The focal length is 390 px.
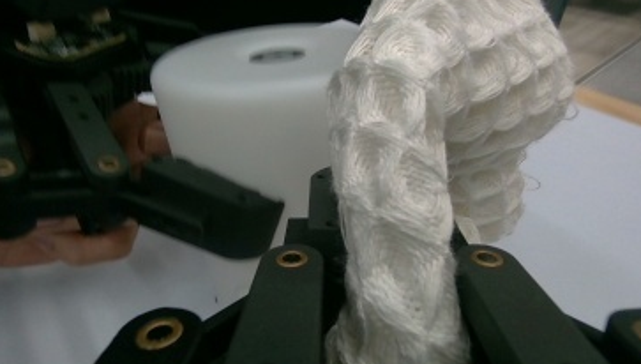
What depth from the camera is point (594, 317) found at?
202 mm

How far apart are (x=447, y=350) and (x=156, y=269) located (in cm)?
21.8

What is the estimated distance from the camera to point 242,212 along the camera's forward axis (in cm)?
11.3

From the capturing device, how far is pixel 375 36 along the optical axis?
7.8 cm

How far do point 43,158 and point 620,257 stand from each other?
0.303 m

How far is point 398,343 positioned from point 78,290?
233mm

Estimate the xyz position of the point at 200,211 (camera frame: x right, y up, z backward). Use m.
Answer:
(-0.036, -0.009, -0.116)

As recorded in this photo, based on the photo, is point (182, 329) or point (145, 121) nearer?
point (182, 329)

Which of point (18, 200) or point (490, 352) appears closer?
point (490, 352)

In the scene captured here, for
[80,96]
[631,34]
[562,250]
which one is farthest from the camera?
[631,34]

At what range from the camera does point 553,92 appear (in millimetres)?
93

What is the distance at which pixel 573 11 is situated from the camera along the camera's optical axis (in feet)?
8.449

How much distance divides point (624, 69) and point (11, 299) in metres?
2.464

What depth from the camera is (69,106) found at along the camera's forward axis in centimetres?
12.7

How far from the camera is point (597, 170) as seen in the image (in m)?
0.292

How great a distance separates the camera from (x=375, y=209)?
0.227 feet

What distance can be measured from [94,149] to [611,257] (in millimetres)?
279

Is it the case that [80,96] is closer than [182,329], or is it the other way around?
[182,329]

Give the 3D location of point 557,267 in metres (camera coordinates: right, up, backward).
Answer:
(0.144, -0.052, -0.227)

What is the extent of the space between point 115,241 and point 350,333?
0.149 meters

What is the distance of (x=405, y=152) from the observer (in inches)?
2.72

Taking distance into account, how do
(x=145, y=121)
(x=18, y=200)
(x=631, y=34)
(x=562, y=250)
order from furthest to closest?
1. (x=631, y=34)
2. (x=562, y=250)
3. (x=145, y=121)
4. (x=18, y=200)

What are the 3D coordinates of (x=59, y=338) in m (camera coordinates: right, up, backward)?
(-0.141, -0.084, -0.212)
